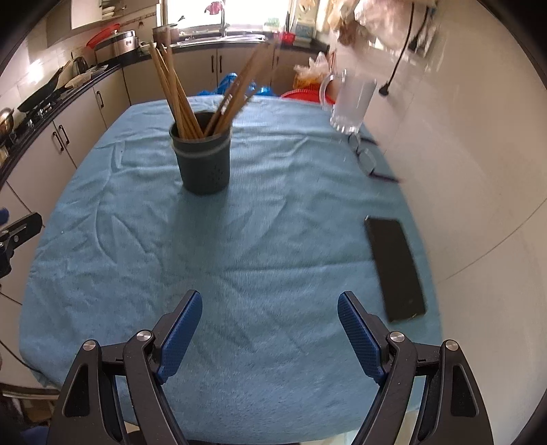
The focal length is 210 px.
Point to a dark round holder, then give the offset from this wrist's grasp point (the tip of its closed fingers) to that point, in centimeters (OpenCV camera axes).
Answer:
(203, 155), offset (-8.0, -13.3, 10.1)

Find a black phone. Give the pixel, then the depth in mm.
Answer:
(395, 269), 256 mm

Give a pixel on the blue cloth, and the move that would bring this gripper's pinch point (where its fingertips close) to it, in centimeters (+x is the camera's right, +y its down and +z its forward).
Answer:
(136, 223), offset (-19.2, -5.6, 12.9)

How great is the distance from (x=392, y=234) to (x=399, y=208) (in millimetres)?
79

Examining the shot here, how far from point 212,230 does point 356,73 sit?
0.479 meters

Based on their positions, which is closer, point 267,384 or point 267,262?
point 267,384

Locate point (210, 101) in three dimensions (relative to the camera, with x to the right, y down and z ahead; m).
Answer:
(-0.156, -0.356, 0.458)

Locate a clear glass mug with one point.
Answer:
(349,102)

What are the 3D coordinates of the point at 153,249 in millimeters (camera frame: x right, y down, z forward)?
(-151, 16, 243)

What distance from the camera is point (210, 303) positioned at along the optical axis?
21.9 centimetres

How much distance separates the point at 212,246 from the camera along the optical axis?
0.256 meters

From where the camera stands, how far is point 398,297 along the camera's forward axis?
234mm

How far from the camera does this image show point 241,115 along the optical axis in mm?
426

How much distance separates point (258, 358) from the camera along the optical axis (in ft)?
0.636

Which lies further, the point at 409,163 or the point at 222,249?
the point at 409,163

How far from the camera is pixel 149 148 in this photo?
0.345 meters

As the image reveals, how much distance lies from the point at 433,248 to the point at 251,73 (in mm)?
520

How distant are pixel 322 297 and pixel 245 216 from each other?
14.6cm

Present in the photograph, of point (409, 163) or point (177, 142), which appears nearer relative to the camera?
point (177, 142)

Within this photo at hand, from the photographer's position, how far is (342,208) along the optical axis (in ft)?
1.022

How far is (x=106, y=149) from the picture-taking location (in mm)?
339
